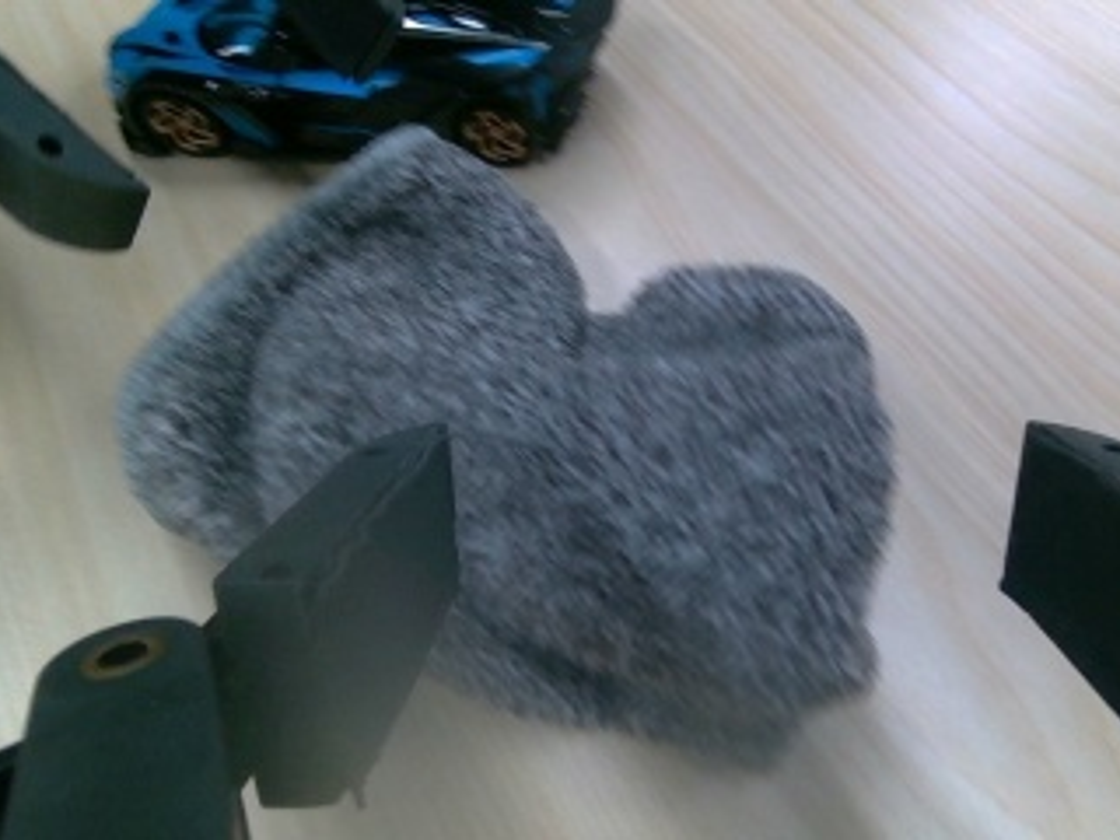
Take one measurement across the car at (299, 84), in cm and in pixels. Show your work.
True size ≈ 13.0 cm
Edges: (110, 84), (586, 84)
Size in pixels = 586 - 110 = 476 px
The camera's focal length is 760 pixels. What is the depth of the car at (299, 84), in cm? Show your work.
Distance = focal length · true size / size in pixels = 760 · 13.0 / 476 = 20.8 cm
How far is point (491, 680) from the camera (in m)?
0.141
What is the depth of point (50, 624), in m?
0.155
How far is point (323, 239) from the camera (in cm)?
14.8
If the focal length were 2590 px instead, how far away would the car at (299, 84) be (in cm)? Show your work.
Distance = focal length · true size / size in pixels = 2590 · 13.0 / 476 = 70.7 cm
